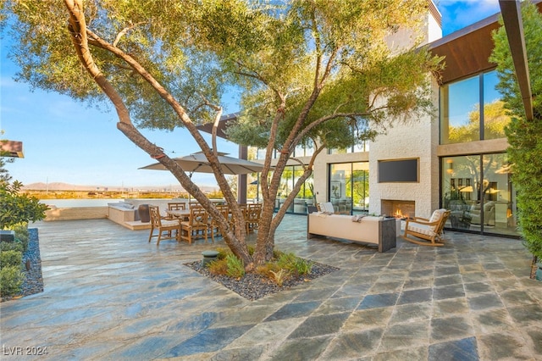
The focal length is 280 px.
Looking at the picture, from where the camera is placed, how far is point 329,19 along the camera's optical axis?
13.5ft

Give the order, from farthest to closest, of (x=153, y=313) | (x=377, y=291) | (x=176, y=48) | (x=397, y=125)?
1. (x=397, y=125)
2. (x=176, y=48)
3. (x=377, y=291)
4. (x=153, y=313)

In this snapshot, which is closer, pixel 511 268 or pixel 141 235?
pixel 511 268

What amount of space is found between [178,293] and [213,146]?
2.25 m

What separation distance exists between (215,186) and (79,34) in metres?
13.6

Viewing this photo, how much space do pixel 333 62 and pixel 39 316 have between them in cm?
493

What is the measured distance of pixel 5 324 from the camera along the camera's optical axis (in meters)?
2.51

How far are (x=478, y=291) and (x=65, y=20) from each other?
21.1ft

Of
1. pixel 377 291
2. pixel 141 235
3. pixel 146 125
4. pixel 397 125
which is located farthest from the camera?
pixel 397 125

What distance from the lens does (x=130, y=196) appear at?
45.6ft

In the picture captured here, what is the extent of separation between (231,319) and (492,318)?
263 cm

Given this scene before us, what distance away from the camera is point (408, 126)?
9344 millimetres

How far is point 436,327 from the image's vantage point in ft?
8.56

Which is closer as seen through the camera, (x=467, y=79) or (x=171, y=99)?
(x=171, y=99)

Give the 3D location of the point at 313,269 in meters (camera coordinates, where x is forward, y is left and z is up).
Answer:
(4.44, -0.68, -1.42)

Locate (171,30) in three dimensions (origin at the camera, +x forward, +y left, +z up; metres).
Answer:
(4.14, 1.48, 2.23)

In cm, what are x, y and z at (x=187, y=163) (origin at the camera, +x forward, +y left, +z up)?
(752, 226, 45)

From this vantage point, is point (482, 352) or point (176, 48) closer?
point (482, 352)

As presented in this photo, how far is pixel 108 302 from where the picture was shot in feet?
10.0

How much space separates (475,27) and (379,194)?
5.49 metres

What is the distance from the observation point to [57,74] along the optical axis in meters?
3.96

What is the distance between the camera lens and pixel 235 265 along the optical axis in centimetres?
400

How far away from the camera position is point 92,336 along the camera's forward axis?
7.77 feet
